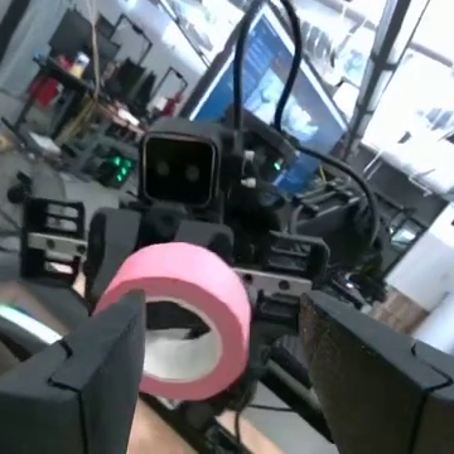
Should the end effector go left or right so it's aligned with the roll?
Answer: Left
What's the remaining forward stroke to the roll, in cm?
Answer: Roughly 3.9 cm
